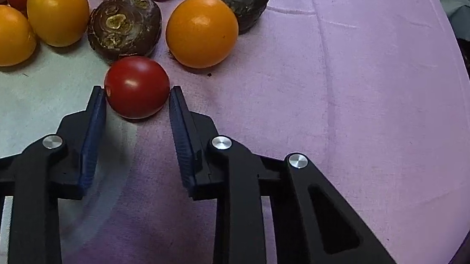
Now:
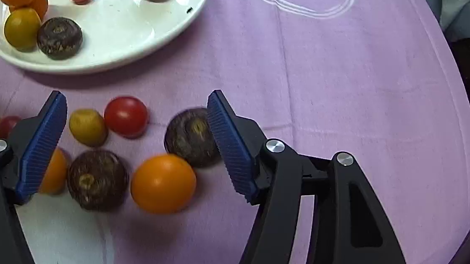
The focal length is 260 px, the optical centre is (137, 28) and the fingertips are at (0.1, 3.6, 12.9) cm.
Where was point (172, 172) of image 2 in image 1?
[217, 12]
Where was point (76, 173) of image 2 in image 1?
[103, 15]
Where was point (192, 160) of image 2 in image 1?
[234, 11]
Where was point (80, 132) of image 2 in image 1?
out of view
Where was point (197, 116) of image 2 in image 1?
out of view
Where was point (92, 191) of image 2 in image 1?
[122, 31]
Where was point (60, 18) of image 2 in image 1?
out of view
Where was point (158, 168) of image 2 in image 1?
[202, 2]
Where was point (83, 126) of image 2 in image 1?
out of view
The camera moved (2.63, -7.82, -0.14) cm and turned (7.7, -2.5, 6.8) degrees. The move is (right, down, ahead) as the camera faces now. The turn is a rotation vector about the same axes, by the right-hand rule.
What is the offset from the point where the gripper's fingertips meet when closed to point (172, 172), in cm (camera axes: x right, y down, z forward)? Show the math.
Match in image 1: (217, 12)
Lens distortion: too large to triangulate
Depth ≈ 12.5 cm
Right of the camera ≈ 1.9 cm
Down from the camera ≈ 7.8 cm
Offset = (right, down, depth) − fingertips = (1.9, 7.8, 12.5) − (0.1, 3.6, 12.9) = (1.8, 4.2, -0.4) cm
Is that point where the fingertips would close? no
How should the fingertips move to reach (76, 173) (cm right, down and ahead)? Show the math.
Match in image 1: (103, 15)
Lens distortion: too large to triangulate
Depth ≈ 14.2 cm
Right of the camera ≈ -3.9 cm
Down from the camera ≈ 9.1 cm
Offset = (right, down, depth) − fingertips = (-3.9, 9.1, 14.2) − (0.1, 3.6, 12.9) = (-4.0, 5.5, 1.3) cm
Is that point where the fingertips would close? no
